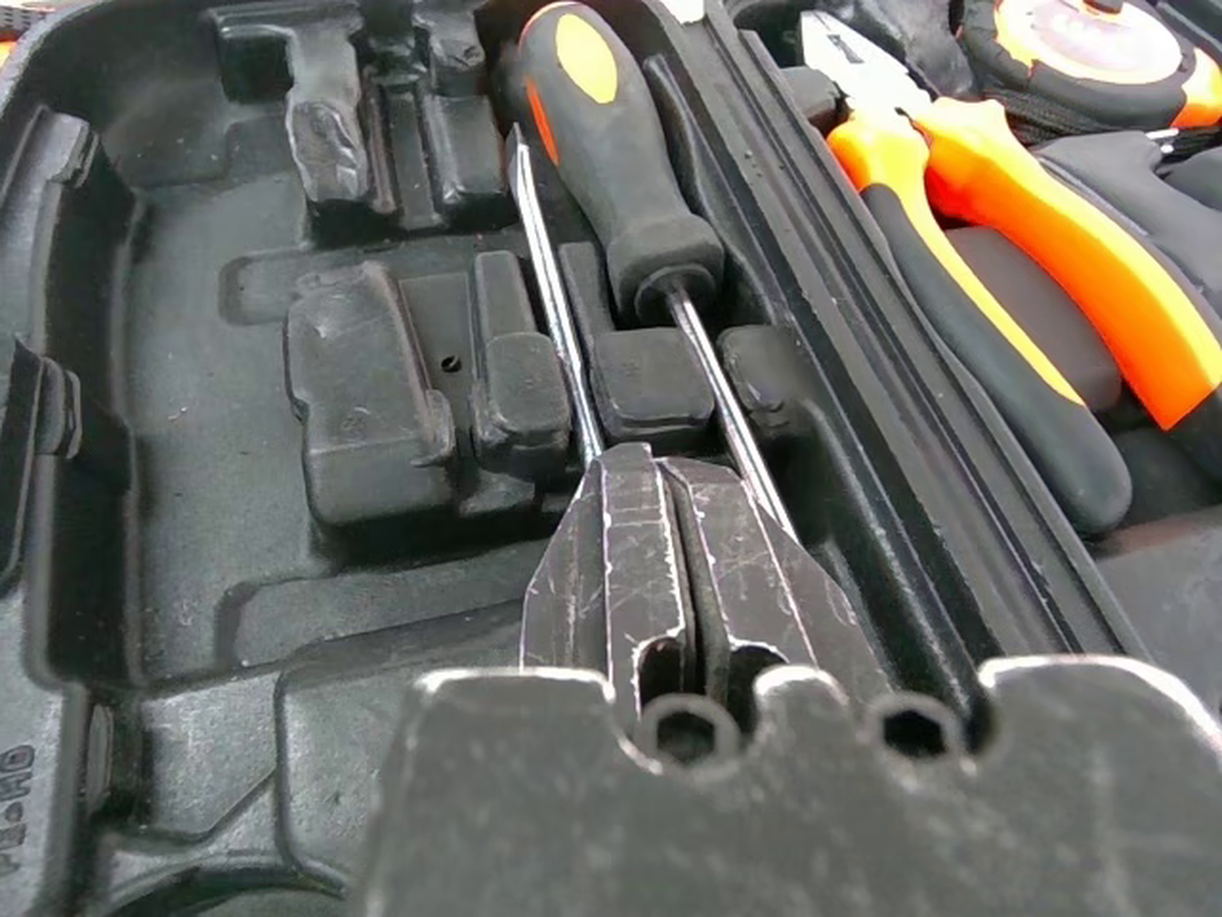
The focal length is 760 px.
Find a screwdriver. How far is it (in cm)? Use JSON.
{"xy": [592, 104], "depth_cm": 15.2}
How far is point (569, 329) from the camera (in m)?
0.13
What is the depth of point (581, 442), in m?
0.12
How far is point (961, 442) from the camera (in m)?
0.11
